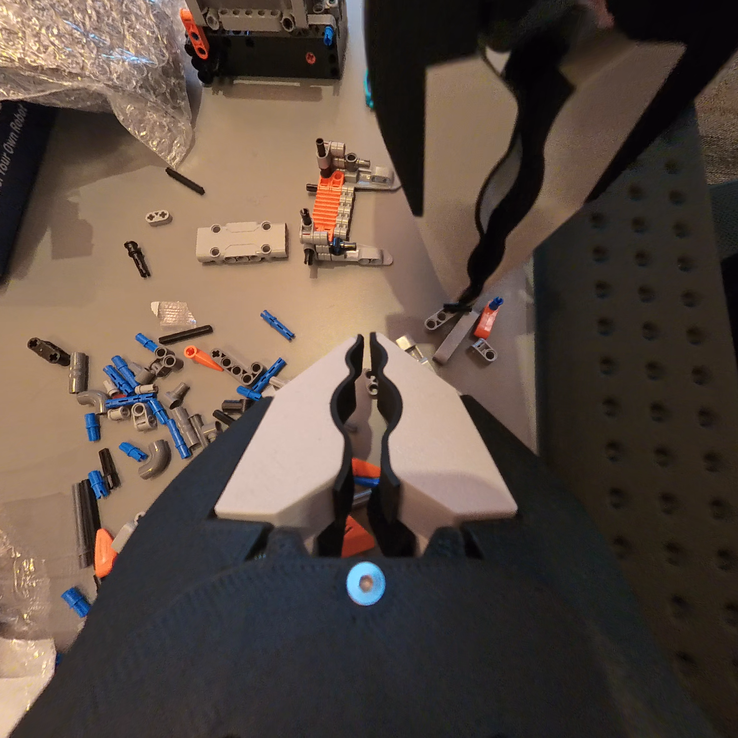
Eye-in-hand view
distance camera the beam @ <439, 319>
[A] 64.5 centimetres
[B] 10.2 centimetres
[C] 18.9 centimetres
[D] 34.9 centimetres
C
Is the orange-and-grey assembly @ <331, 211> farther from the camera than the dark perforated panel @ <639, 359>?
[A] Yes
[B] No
A
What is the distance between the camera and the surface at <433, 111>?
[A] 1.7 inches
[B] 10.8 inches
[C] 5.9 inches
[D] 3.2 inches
D
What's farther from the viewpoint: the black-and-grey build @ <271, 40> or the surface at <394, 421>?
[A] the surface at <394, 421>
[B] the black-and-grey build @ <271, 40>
B
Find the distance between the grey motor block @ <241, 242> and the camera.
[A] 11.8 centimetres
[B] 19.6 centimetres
B
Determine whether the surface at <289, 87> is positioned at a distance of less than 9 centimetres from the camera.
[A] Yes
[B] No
B
